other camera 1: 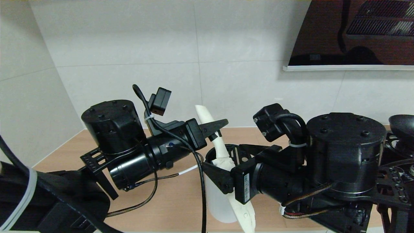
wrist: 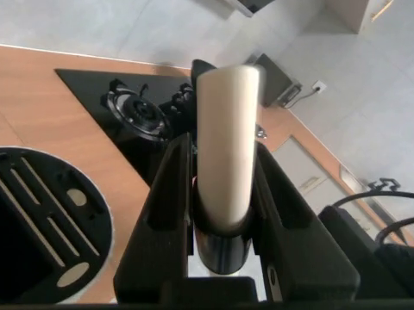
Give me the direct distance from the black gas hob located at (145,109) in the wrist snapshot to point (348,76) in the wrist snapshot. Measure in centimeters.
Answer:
163 cm
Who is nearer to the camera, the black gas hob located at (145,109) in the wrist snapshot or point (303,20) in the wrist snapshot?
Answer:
the black gas hob located at (145,109) in the wrist snapshot
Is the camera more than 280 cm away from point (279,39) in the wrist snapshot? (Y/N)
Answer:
N
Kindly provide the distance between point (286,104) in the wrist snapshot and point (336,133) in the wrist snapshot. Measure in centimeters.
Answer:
41 cm
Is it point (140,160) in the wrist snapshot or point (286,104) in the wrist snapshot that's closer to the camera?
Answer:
point (140,160) in the wrist snapshot
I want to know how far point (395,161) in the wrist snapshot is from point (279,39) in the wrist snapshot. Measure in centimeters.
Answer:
110 cm
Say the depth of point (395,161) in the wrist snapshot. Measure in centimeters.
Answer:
187 cm
